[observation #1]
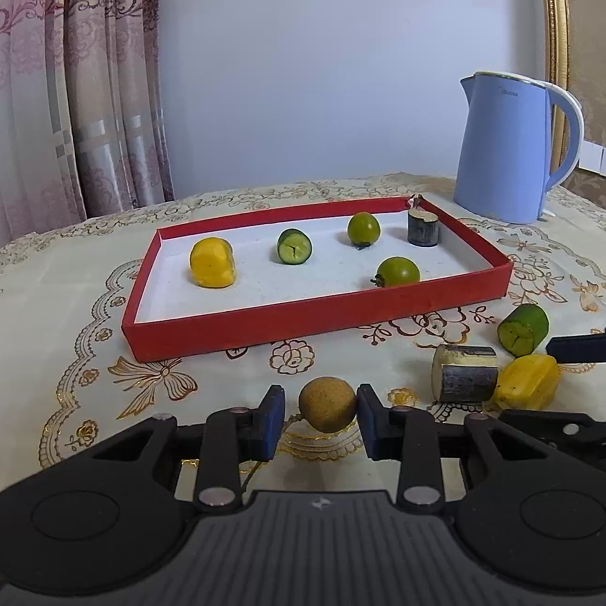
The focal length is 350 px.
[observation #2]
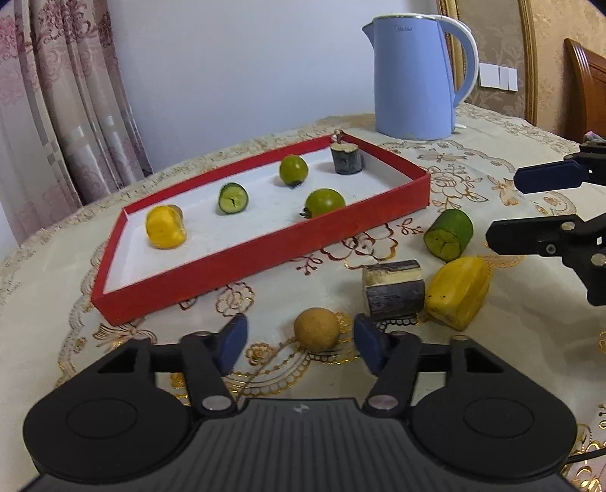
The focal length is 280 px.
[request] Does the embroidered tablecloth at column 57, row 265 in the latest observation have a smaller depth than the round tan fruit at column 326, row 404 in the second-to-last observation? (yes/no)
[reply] no
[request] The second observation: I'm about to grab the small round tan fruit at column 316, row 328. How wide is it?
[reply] 1 inch
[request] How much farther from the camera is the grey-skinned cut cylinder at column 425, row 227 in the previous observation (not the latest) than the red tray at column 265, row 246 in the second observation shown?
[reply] 6 inches
